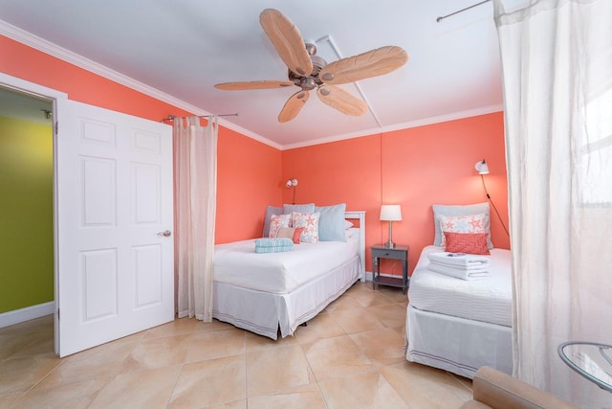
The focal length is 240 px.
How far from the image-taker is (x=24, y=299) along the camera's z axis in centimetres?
256

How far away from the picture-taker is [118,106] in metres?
2.31

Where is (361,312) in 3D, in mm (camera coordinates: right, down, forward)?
(627, 1210, 2641)

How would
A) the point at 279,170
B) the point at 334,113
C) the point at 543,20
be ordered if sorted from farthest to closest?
the point at 279,170, the point at 334,113, the point at 543,20

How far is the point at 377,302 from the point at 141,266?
8.67ft

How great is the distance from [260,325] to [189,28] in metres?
2.45

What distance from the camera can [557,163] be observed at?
3.01ft

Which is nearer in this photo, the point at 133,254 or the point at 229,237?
the point at 133,254

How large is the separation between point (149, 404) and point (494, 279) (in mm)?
2344

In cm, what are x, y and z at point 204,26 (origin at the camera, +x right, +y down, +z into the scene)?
(-73, -127, 168)

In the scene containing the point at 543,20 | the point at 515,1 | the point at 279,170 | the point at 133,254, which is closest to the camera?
the point at 543,20

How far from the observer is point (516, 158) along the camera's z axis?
101 centimetres

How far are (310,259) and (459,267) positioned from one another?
1272 millimetres

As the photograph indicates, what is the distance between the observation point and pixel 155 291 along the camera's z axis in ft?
7.72

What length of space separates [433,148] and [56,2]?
396cm

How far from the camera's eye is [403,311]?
266 centimetres

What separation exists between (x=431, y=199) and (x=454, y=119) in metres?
1.15

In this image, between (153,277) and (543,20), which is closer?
(543,20)

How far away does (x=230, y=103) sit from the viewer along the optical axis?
2902 mm

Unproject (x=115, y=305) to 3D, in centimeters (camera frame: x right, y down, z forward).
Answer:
(-170, 89, 210)

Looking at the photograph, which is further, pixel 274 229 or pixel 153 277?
pixel 274 229

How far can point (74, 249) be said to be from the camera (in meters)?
1.89

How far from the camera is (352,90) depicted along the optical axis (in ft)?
8.59
